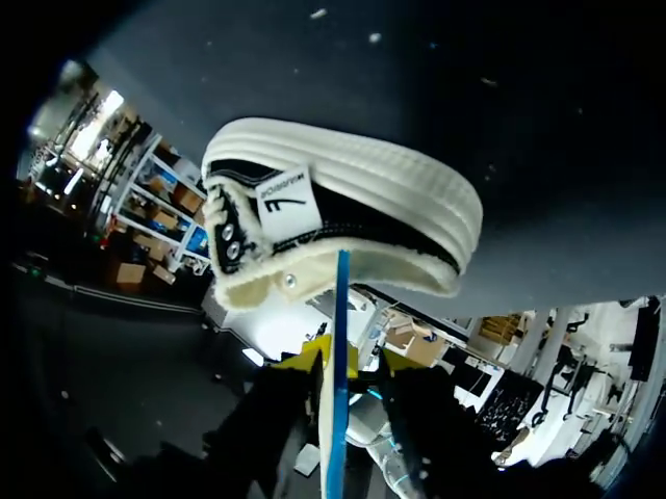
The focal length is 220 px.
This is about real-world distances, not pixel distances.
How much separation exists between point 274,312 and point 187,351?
1.994 meters

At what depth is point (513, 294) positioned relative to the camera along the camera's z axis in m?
0.164

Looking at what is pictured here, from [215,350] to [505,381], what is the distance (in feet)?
15.060

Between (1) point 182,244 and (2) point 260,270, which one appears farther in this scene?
(1) point 182,244

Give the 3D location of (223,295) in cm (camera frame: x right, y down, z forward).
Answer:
(-8.3, 2.0, 12.9)

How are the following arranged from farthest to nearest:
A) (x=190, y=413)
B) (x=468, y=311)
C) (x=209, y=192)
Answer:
1. (x=190, y=413)
2. (x=468, y=311)
3. (x=209, y=192)

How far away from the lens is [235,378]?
330.1cm

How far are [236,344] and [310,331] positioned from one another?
5.207ft

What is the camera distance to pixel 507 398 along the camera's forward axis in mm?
998

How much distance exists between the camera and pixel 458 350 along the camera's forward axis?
266.9cm

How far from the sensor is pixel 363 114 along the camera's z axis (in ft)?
0.270

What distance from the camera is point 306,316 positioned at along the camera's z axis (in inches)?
139.31

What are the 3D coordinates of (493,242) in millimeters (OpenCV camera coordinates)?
(96, -15, 119)

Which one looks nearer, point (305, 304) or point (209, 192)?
point (209, 192)

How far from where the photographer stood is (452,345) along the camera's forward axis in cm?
264.4

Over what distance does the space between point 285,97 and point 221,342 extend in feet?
15.219

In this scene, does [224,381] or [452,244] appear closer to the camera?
[452,244]

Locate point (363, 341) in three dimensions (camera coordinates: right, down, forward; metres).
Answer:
(0.106, 0.491, 1.354)

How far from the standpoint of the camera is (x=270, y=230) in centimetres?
11.0

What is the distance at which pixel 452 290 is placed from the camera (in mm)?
103

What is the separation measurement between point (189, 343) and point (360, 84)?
15.476ft

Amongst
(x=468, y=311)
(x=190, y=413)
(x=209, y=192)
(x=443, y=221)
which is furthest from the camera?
(x=190, y=413)

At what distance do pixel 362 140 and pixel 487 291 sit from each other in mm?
198
